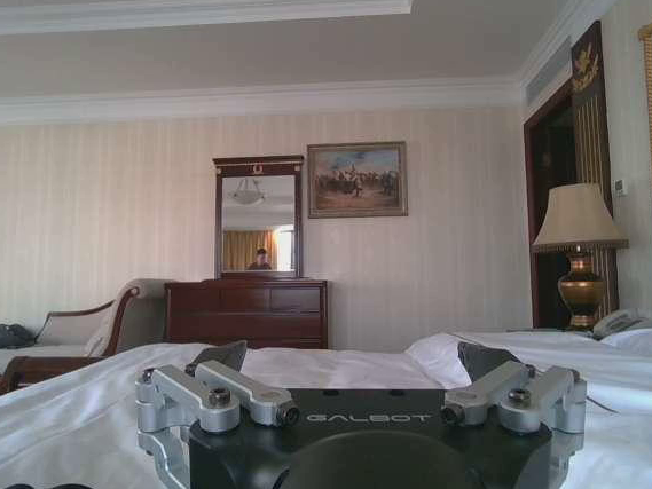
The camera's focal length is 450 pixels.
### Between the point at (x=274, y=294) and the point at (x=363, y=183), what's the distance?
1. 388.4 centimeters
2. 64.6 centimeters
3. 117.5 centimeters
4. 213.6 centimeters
3.

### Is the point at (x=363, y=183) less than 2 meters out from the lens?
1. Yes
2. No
2.

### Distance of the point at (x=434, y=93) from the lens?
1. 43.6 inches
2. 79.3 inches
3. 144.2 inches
3.

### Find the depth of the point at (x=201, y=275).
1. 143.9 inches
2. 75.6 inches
1.

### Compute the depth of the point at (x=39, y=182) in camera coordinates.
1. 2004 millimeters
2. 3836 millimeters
2.

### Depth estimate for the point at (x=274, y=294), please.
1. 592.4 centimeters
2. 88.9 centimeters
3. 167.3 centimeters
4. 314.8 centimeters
4.

